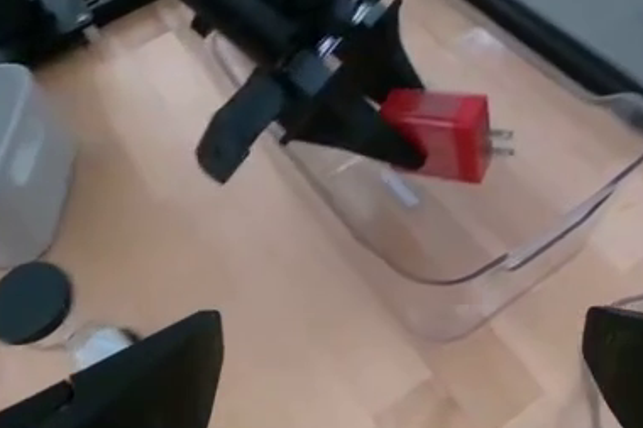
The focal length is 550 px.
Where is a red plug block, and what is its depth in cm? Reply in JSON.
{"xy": [440, 119], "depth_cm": 28.7}
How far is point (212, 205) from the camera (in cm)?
42.7
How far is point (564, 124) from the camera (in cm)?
42.9
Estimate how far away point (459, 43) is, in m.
0.489
